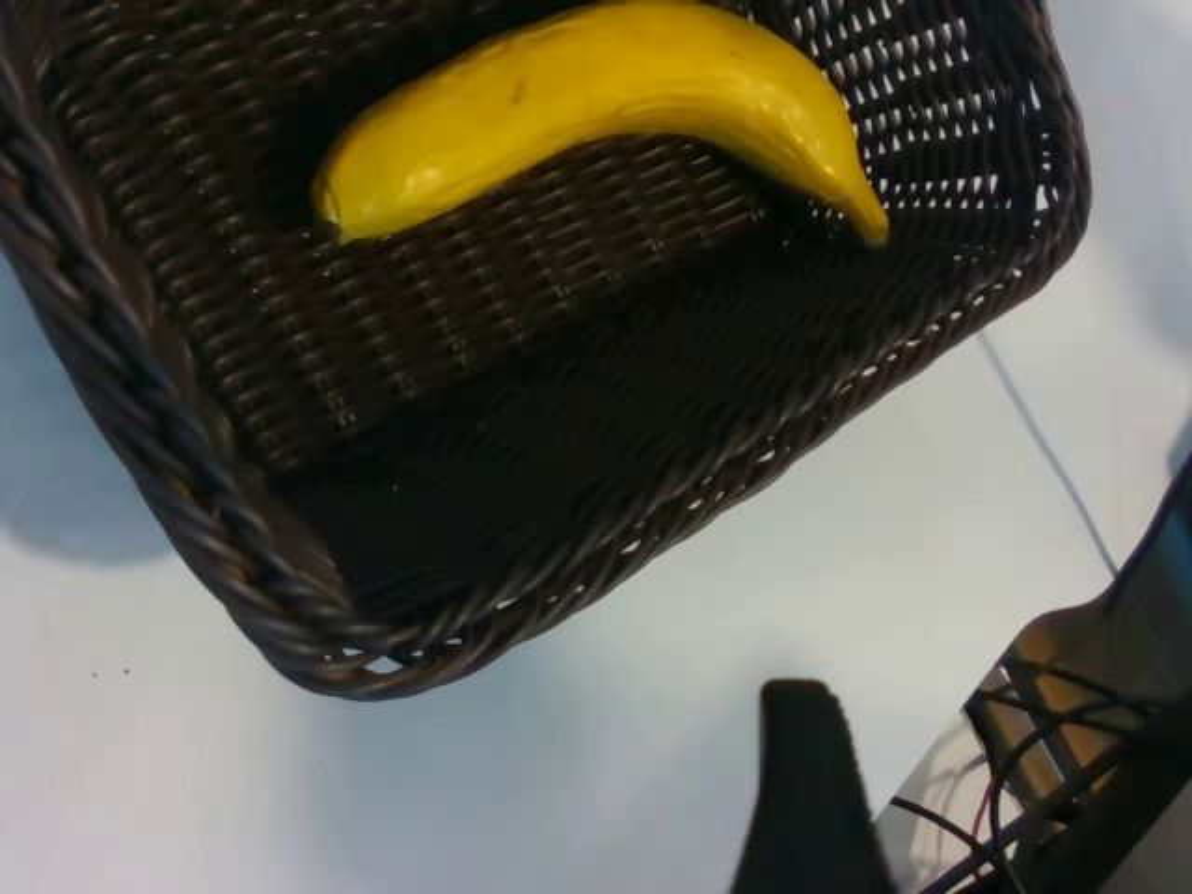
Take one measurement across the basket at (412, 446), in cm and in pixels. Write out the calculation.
True size ~ 23.0 cm
Edge pixels: (56, 350), (943, 350)
Size in the image = 943 - 56 = 887 px
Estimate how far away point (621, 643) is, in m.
0.352
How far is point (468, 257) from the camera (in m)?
0.312
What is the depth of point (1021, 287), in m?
0.305
